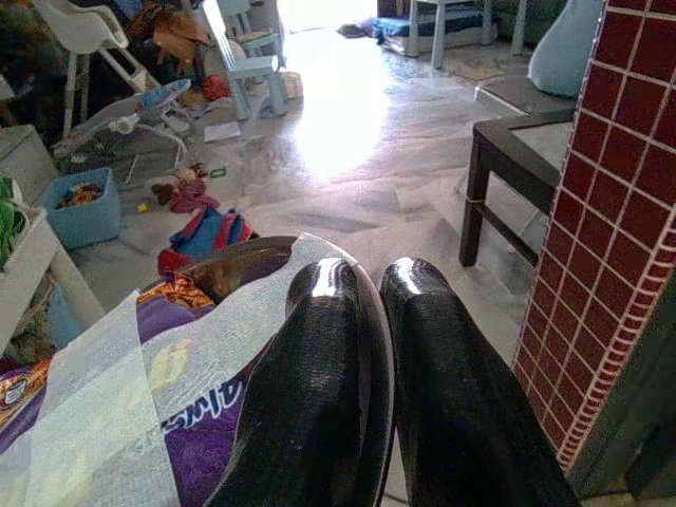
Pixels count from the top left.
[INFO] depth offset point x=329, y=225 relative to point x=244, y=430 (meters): 1.299
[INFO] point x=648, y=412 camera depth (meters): 0.569
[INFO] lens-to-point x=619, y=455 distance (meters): 0.645
